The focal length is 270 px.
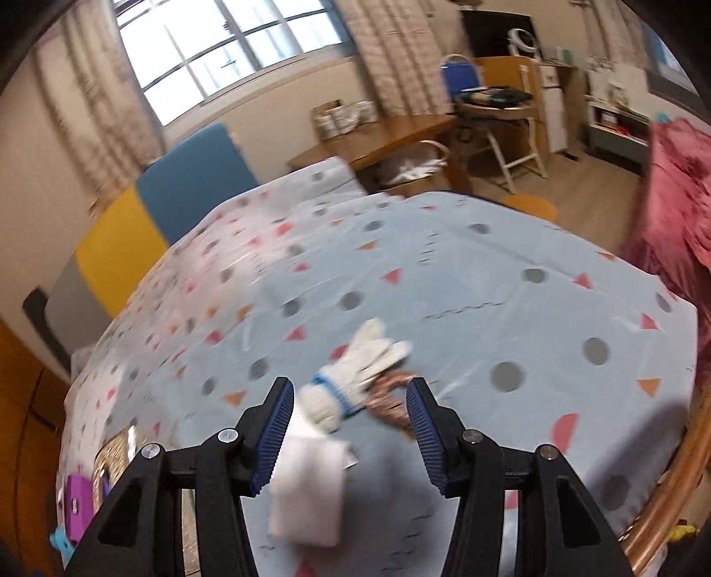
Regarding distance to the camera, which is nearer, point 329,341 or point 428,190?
point 329,341

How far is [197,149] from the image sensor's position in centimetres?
71.2

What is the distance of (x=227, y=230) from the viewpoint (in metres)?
0.597

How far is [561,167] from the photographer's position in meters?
1.215

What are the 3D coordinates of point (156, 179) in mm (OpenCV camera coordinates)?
(-666, -450, 687)

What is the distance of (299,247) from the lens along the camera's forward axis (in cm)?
49.4

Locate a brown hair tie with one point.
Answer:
(391, 399)

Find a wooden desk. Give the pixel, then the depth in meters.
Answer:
[381, 132], 0.856 meters

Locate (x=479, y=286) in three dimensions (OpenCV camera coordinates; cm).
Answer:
(15.2, -2.7, 29.2)

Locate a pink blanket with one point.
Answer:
(675,199)

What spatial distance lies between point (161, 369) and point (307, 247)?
15.08 inches

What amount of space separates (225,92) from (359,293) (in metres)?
1.210

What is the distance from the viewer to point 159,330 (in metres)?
0.565

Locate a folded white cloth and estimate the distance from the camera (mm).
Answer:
[308,496], 186 mm

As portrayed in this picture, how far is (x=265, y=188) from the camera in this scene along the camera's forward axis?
663mm

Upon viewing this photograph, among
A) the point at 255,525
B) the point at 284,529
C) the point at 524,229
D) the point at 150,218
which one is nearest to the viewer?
the point at 284,529

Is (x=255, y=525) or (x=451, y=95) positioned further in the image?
(x=451, y=95)

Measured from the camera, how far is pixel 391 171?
83.6 centimetres

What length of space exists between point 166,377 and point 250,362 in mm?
211

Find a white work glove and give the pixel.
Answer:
(355,377)

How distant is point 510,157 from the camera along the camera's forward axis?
1.321 metres

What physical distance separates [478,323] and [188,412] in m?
0.404
